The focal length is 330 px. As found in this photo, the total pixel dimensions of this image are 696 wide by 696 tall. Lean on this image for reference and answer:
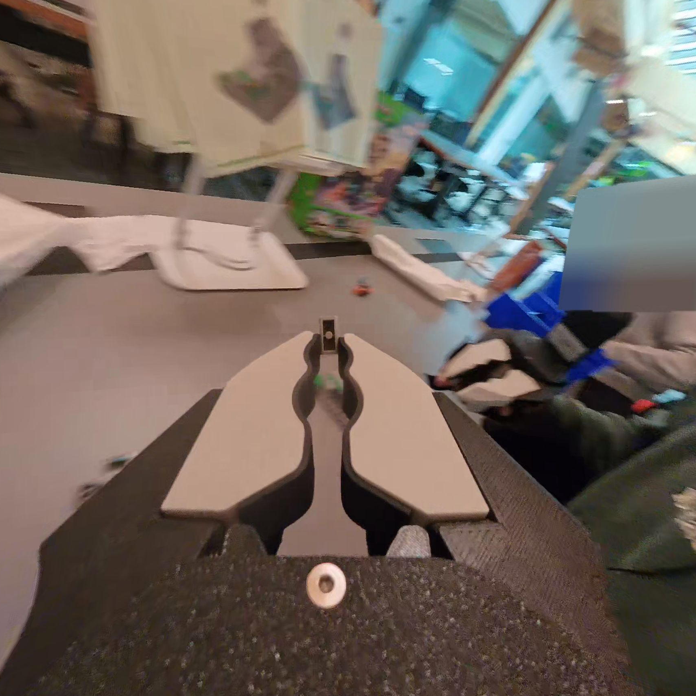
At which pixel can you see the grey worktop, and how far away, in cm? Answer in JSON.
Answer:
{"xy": [69, 371], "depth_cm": 27.8}

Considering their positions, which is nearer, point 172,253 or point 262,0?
point 262,0

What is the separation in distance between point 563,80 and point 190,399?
7.312 m

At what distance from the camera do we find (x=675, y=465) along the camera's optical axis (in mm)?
300

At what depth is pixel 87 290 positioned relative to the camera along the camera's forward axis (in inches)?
13.58

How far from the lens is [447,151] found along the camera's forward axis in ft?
10.474

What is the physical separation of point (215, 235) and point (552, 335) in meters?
0.493

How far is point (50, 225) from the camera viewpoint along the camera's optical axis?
0.310 metres

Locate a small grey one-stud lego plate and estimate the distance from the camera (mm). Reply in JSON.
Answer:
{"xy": [328, 335], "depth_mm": 140}

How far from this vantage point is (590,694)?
0.040 meters

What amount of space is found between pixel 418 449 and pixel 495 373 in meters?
0.317

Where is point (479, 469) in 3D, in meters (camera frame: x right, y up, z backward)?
(0.029, -0.027, -0.073)

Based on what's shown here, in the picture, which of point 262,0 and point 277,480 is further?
point 262,0

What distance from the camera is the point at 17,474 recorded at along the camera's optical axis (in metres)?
0.214

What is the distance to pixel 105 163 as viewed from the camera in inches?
68.89

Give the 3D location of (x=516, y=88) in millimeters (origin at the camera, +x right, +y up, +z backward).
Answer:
(2497, 3851, -5168)

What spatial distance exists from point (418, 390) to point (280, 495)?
49 millimetres

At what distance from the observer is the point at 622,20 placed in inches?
185.47

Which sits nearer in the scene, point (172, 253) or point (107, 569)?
point (107, 569)
